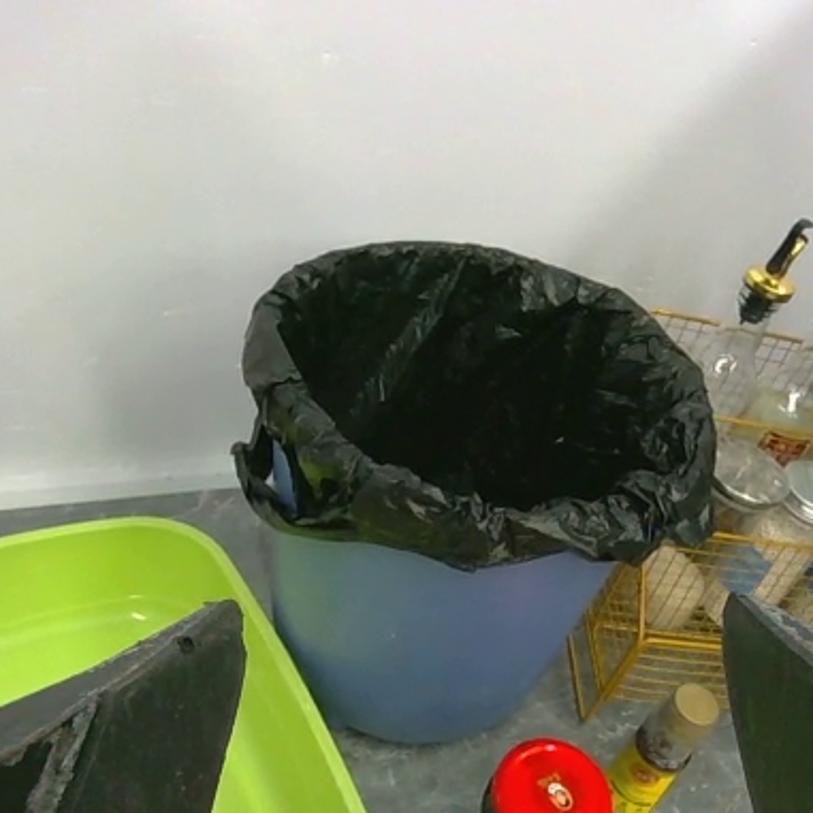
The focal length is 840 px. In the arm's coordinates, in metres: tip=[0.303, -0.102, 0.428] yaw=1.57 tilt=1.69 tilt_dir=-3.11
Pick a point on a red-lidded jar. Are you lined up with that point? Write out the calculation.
Red-lidded jar: pixel (549, 805)
Spot straight below the gripper: below the picture
Error right in the picture ~ 0.097 m
Error up in the picture ~ 0.121 m
Picture right, in the arm's axes = (cos(yaw), sin(yaw)) = (cos(1.57), sin(1.57)) = (0.001, 1.000)
Picture up, in the arm's axes = (-sin(yaw), cos(yaw)) = (-1.000, 0.001)
Move = error right * picture right + error up * picture up = 0.097 * (0.001, 1.000) + 0.121 * (-1.000, 0.001) = (-0.121, 0.097) m
Goal = tip + move = (0.303, -0.102) + (-0.121, 0.097) = (0.182, -0.005) m
Distance to move = sqrt((-0.121)**2 + 0.097**2) = 0.155 m
Lined up (within 0.02 m)? 0.155 >= 0.02, so no
